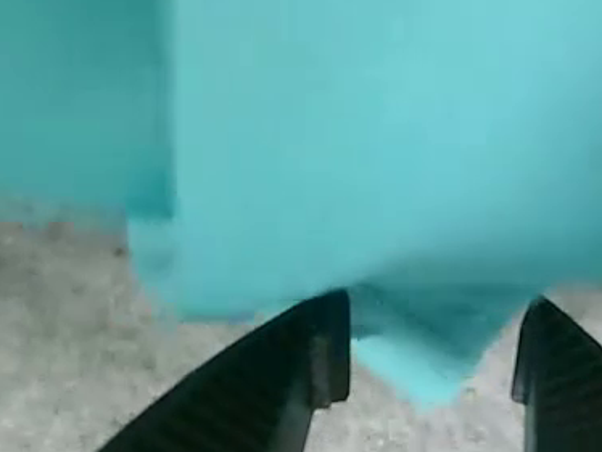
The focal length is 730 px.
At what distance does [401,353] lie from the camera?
14.2 centimetres

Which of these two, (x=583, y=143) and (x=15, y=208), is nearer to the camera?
(x=583, y=143)

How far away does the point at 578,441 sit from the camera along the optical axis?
0.092 m

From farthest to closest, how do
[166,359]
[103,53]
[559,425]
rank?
[166,359] → [103,53] → [559,425]

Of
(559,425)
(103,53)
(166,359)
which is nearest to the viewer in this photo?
(559,425)

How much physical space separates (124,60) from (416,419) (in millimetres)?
98

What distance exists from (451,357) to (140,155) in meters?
0.069

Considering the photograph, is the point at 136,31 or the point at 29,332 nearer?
the point at 136,31

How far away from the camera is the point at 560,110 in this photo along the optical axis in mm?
108

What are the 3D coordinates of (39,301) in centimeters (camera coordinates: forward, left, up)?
(15.4, 5.2, -1.5)

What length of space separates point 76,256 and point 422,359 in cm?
6.9

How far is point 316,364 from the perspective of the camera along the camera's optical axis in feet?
0.398

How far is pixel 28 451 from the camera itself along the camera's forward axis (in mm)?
192

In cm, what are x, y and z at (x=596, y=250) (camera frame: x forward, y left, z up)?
(12.4, -5.2, -0.4)

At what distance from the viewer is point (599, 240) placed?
0.123 meters

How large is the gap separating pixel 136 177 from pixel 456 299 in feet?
0.205

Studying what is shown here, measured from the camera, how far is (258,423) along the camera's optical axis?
0.101 metres

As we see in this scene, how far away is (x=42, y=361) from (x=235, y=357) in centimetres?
7.1

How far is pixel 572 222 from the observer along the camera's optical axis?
121 millimetres

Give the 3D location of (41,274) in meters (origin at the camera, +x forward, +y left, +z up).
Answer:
(0.150, 0.050, -0.009)

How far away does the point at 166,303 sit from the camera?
0.149m

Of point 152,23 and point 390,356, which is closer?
point 152,23

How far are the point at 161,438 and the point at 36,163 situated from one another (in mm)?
59
